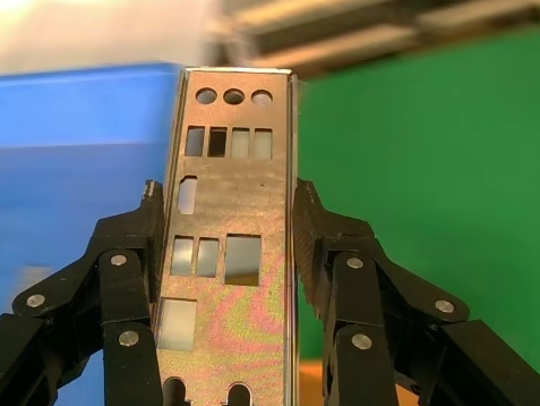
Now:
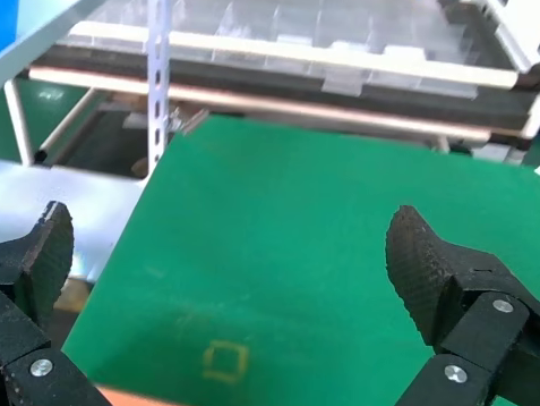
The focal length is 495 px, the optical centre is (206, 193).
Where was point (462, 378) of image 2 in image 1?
on the gripper
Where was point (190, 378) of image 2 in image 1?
hidden
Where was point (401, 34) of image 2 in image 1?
out of view
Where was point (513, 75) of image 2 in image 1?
out of view
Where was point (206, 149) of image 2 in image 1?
[320, 118]
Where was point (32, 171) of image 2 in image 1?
hidden
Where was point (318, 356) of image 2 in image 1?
[504, 276]
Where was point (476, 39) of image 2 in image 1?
out of view
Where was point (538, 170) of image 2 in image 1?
out of view
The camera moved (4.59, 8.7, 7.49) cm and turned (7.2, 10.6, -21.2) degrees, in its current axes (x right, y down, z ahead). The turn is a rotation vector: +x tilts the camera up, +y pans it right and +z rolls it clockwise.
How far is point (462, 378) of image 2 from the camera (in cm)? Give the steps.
In image 1: it moves with the camera, so can't triangulate
Depth by eye ≈ 8.4 cm
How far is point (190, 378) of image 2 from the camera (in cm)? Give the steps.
In image 1: hidden, so can't triangulate
Depth by eye ≈ 42.5 cm
